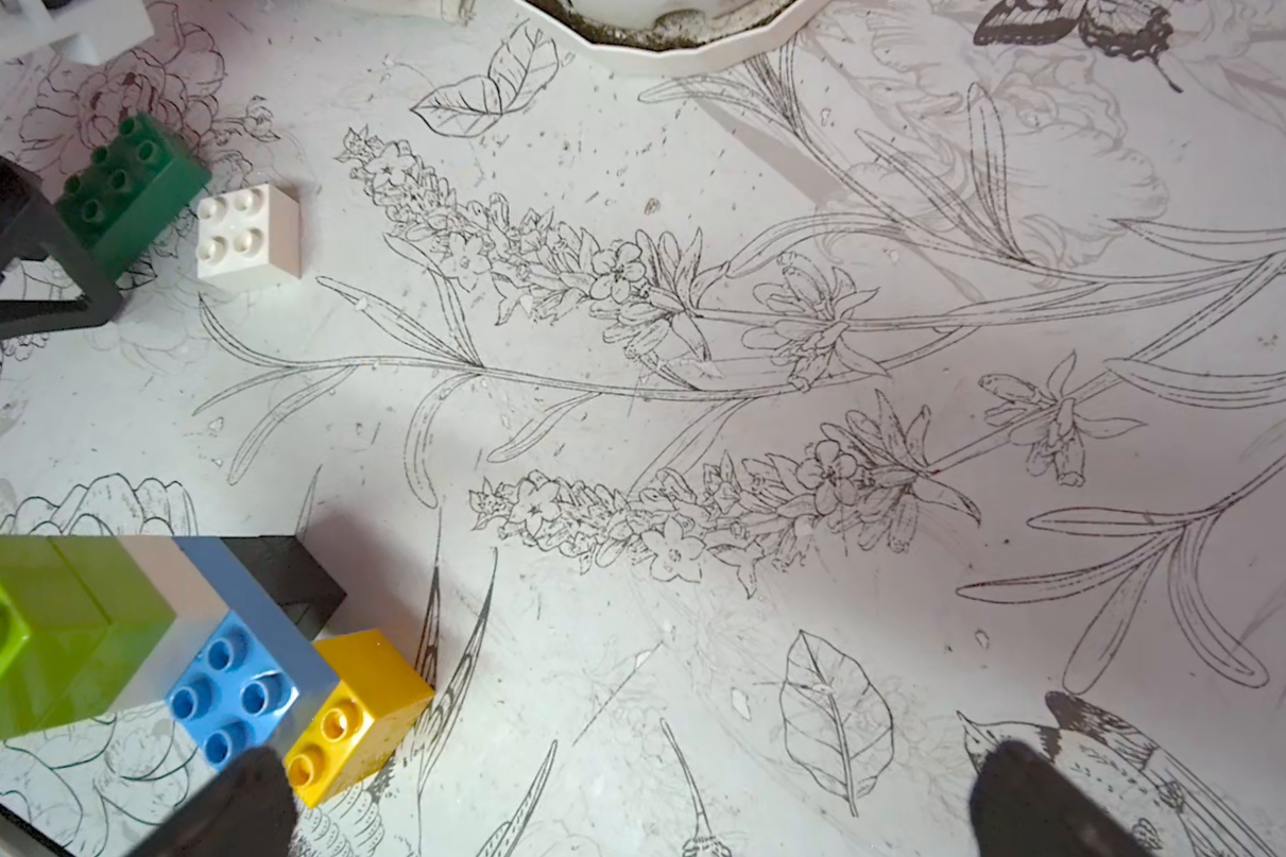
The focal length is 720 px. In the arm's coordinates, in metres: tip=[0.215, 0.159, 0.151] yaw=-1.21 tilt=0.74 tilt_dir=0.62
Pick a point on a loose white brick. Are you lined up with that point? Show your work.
Loose white brick: at (245, 228)
Where the gripper would land if it went straight down: (733, 662)
Offset right in the image ≈ -0.184 m
Offset up in the image ≈ 0.145 m
Image right, in the arm's axes = (cos(yaw), sin(yaw)) = (cos(-1.21), sin(-1.21)) = (0.353, -0.936)
Image up, in the arm's axes = (-sin(yaw), cos(yaw)) = (0.936, 0.353)
Move = offset right · image right + offset up · image up = -0.184 · (0.353, -0.936) + 0.145 · (0.936, 0.353) = (0.071, 0.223) m
Target = tip + move = (0.215, 0.159) + (0.071, 0.223) = (0.286, 0.382) m
Distance to move = √(0.071² + 0.223²) = 0.234 m
Lined up (within 0.02 m)? 0.234 ≥ 0.02, so no
